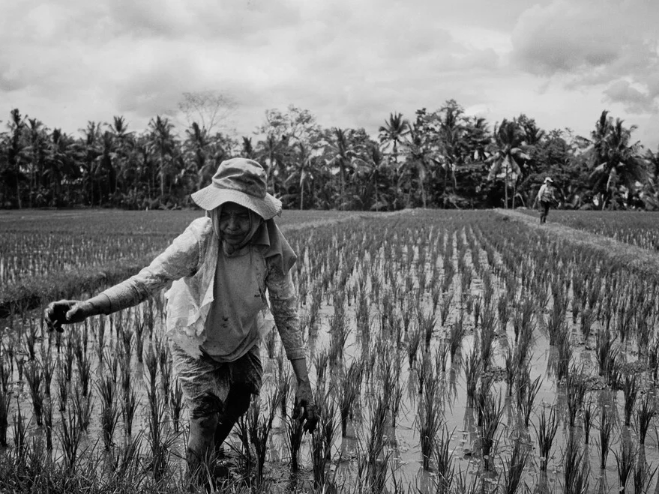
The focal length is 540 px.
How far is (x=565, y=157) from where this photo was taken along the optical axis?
2995cm

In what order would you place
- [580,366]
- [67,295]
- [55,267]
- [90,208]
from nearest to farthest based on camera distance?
[580,366]
[67,295]
[55,267]
[90,208]

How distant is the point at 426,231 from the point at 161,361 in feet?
31.4

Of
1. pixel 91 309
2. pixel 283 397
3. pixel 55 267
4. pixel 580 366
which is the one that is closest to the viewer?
pixel 91 309

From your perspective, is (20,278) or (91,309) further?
(20,278)

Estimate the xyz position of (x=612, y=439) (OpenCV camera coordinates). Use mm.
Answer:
(1088, 742, 2064)

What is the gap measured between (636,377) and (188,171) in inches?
1418

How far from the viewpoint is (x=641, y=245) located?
899 centimetres

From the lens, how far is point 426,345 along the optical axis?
126 inches

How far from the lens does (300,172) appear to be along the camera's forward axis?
31.5 m

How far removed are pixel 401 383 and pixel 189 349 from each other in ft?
4.32

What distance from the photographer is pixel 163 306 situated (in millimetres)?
4208

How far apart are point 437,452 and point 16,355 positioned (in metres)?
2.49

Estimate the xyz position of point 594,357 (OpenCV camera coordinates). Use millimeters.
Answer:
(1520, 635, 3073)

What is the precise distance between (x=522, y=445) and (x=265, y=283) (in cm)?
114

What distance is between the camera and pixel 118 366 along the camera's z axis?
305cm

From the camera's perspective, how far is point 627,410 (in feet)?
7.19

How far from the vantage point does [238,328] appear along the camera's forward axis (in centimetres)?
176

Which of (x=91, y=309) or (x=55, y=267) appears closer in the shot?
(x=91, y=309)

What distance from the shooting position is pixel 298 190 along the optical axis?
33634 millimetres

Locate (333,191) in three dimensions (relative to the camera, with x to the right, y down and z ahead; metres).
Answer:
(0.29, -3.50, 34.38)

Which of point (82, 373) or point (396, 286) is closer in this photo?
point (82, 373)

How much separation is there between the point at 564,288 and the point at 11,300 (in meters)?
4.78
